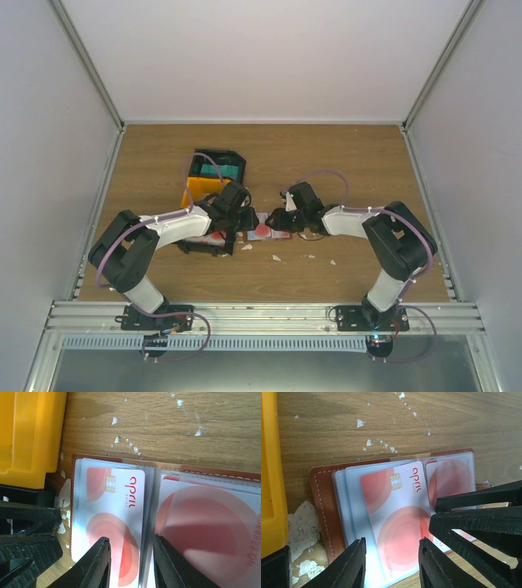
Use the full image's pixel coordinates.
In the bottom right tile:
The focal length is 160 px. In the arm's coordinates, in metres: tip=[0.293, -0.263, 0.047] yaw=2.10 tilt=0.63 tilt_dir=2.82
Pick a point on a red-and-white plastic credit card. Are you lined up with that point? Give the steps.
Red-and-white plastic credit card: pixel (395, 515)
Spot straight below the gripper: (376, 537)
Offset right in the image ≈ 0.016 m
Offset up in the image ≈ 0.015 m
Image right, in the arm's axes = (cos(yaw), sin(yaw)) = (cos(2.10), sin(2.10)) = (-0.505, 0.863)
Image up, in the arm's axes = (-sin(yaw), cos(yaw)) = (-0.863, -0.505)
Move = offset right × image right + offset up × image up = 0.016 × (-0.505, 0.863) + 0.015 × (-0.863, -0.505) = (-0.021, 0.006) m
Target = tip + move = (0.293, -0.263) + (-0.021, 0.006) = (0.272, -0.257) m
Length of the move = √((-0.021)² + 0.006²) = 0.022 m
Lined up (within 0.02 m)? 0.022 ≥ 0.02, so no
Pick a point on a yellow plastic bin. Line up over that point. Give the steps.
Yellow plastic bin: pixel (269, 474)
Spot straight below the gripper: (376, 537)
Offset right in the image ≈ -0.058 m
Offset up in the image ≈ 0.044 m
Image right, in the arm's axes = (cos(yaw), sin(yaw)) = (cos(2.10), sin(2.10)) = (-0.505, 0.863)
Image up, in the arm's axes = (-sin(yaw), cos(yaw)) = (-0.863, -0.505)
Move = offset right × image right + offset up × image up = -0.058 × (-0.505, 0.863) + 0.044 × (-0.863, -0.505) = (-0.009, -0.072) m
Target = tip + move = (0.293, -0.263) + (-0.009, -0.072) = (0.284, -0.335) m
Length of the move = √((-0.009)² + (-0.072)²) = 0.073 m
Lined up to begin with (within 0.02 m)? 0.073 ≥ 0.02, so no
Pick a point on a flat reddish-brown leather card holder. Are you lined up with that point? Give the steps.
Flat reddish-brown leather card holder: pixel (322, 510)
Spot straight below the gripper: (376, 537)
Offset right in the image ≈ -0.035 m
Offset up in the image ≈ 0.022 m
Image right, in the arm's axes = (cos(yaw), sin(yaw)) = (cos(2.10), sin(2.10)) = (-0.505, 0.863)
Image up, in the arm's axes = (-sin(yaw), cos(yaw)) = (-0.863, -0.505)
Move = offset right × image right + offset up × image up = -0.035 × (-0.505, 0.863) + 0.022 × (-0.863, -0.505) = (-0.001, -0.041) m
Target = tip + move = (0.293, -0.263) + (-0.001, -0.041) = (0.292, -0.304) m
Length of the move = √((-0.001)² + (-0.041)²) = 0.041 m
Lined up (within 0.02 m)? 0.041 ≥ 0.02, so no
